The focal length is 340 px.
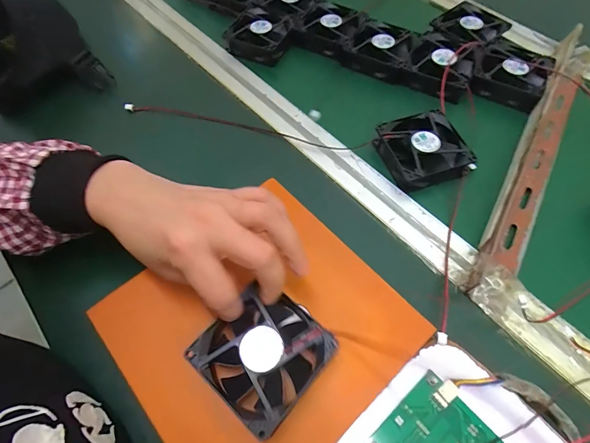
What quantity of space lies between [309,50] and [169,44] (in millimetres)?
212

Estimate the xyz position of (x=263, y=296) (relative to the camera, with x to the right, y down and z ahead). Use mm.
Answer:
(-22, 52, 234)

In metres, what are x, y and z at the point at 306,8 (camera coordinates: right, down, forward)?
(0.016, -0.309, 0.491)

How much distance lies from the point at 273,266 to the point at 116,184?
13.0 cm

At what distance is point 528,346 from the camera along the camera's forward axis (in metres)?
0.280

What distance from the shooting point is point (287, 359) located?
23.4 centimetres

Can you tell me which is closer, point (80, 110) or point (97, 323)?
point (97, 323)

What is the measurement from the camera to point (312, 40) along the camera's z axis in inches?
17.51

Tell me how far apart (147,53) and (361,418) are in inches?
24.14

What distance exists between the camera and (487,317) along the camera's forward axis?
0.292 meters

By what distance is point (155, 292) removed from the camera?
0.282 m

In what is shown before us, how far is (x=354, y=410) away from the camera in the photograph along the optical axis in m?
0.245

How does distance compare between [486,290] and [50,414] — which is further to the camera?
[486,290]

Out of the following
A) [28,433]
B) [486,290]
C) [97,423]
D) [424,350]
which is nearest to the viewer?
[28,433]

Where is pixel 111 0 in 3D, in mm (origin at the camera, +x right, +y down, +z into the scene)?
(-254, -305, 468)

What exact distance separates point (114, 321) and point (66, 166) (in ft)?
0.423

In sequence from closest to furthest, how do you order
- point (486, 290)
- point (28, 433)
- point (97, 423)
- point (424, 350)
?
point (28, 433) < point (97, 423) < point (424, 350) < point (486, 290)

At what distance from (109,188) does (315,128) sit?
23.9 centimetres

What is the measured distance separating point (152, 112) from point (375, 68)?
0.284 m

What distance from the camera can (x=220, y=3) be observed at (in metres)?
0.536

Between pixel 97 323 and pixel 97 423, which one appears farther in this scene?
pixel 97 323

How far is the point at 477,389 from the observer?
248 mm

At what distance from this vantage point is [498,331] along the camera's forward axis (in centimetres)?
28.8
